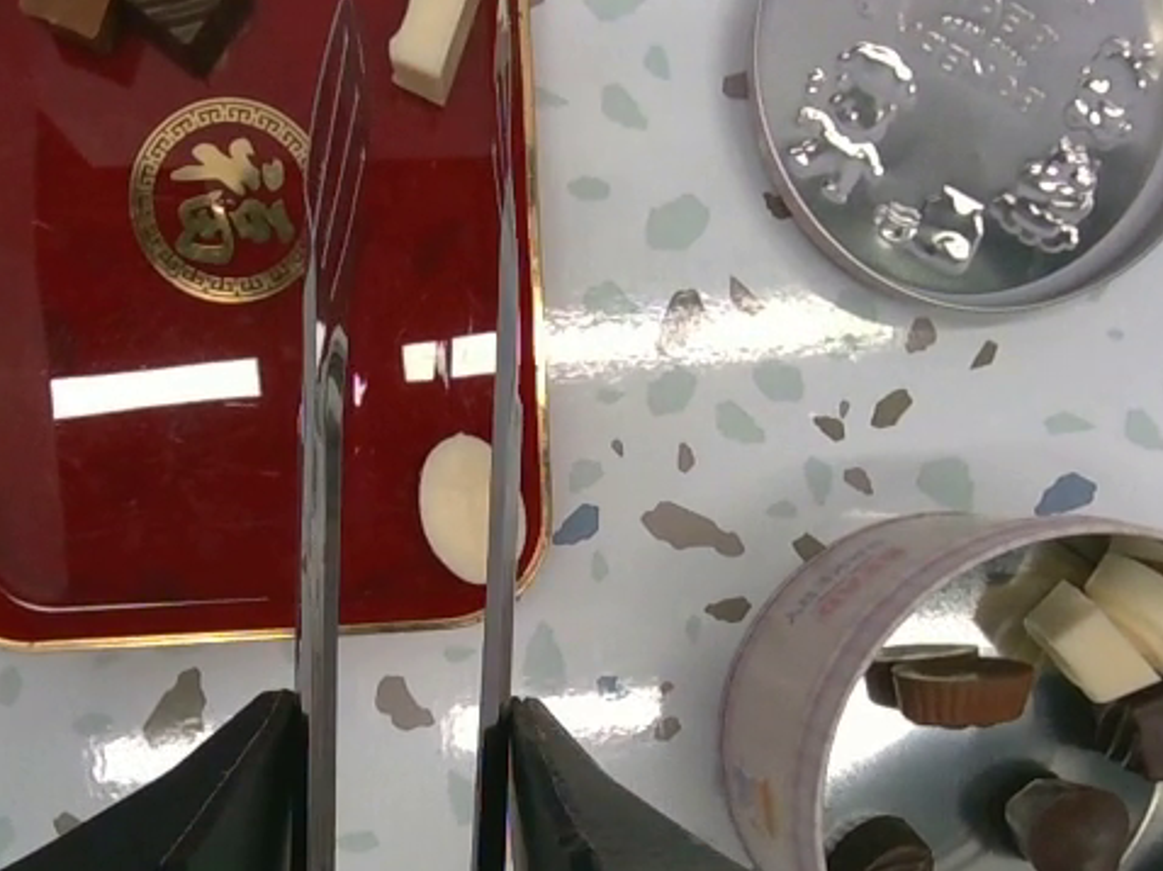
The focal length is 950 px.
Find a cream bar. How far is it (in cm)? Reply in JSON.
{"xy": [439, 32], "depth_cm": 24.0}
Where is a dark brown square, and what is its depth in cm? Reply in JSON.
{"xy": [186, 6], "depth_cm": 24.0}
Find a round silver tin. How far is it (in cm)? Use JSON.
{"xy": [767, 726], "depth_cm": 24.8}
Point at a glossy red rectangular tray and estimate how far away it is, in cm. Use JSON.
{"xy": [25, 502], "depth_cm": 26.4}
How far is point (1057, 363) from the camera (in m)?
0.278
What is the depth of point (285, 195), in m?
0.260
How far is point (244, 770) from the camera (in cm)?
10.8
